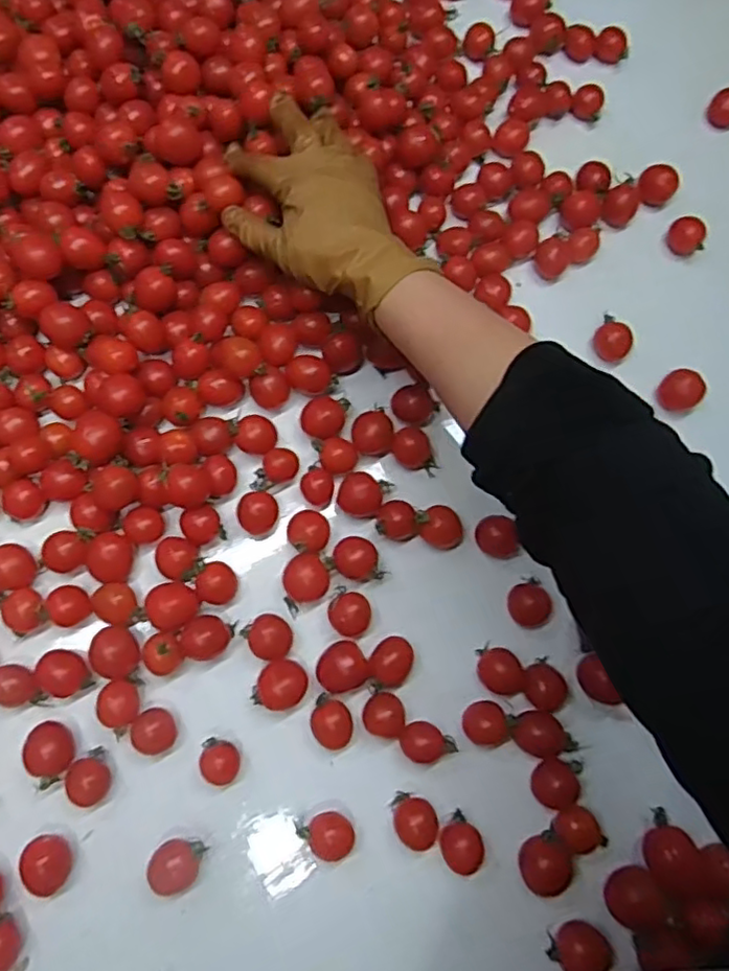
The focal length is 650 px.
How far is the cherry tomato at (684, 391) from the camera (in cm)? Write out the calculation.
Opposite edges: (655, 391), (707, 391)
Actual size ≈ 3.8 cm
Size in the image = 707 - 655 = 52 px
Distance = focal length · actual size / size in the image = 650 · 3.8 / 52 = 47.5 cm
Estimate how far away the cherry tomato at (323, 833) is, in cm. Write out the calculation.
Opposite edges: (315, 814), (346, 858)
Actual size ≈ 3.2 cm
Size in the image = √((346 - 315)² + (858 - 814)²) = 54 px
Distance = focal length · actual size / size in the image = 650 · 3.2 / 54 = 38.5 cm
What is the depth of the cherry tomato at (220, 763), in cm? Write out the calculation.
Opposite edges: (220, 739), (220, 788)
Actual size ≈ 3.0 cm
Size in the image = 788 - 739 = 49 px
Distance = focal length · actual size / size in the image = 650 · 3.0 / 49 = 39.8 cm
